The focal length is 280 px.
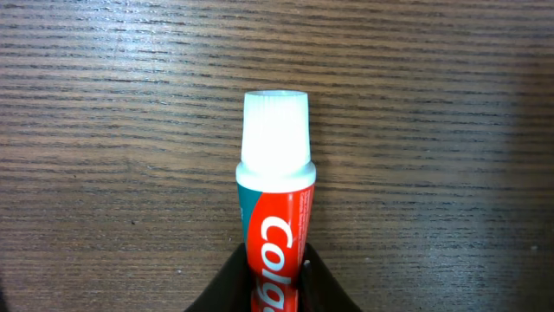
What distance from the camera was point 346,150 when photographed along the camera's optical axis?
8.8 cm

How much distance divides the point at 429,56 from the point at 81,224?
0.12m

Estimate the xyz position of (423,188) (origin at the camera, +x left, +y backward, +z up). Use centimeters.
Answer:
(-4.7, -9.1, -1.0)

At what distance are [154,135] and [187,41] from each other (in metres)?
0.03

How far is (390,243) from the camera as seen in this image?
97 millimetres

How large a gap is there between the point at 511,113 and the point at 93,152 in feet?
0.42

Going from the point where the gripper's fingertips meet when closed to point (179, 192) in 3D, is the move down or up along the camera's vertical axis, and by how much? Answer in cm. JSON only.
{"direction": "up", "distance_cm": 2.2}

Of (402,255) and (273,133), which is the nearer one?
(273,133)

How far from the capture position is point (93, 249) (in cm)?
9.8

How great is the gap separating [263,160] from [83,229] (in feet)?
0.24

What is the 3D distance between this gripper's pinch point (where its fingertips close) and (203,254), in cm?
2.5

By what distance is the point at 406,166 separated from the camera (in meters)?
0.09

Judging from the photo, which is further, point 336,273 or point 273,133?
point 336,273

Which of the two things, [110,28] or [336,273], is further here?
[336,273]

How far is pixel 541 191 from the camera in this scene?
0.299 ft

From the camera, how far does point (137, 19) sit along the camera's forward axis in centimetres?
7.8

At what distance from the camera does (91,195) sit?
9.2 centimetres

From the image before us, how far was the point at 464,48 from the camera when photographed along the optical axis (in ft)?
0.26

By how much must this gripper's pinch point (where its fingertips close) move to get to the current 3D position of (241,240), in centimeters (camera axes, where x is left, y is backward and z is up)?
(1.2, -0.1, 0.5)

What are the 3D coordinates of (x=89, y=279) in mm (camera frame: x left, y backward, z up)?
(69, -101, -45)

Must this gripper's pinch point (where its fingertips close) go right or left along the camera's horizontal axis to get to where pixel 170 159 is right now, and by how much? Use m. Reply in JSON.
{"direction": "left", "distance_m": 0.033}

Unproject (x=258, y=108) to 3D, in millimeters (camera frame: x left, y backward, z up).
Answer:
(5, -69, 12)

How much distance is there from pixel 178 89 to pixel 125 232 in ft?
0.17

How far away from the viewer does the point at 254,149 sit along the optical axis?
7.0 centimetres
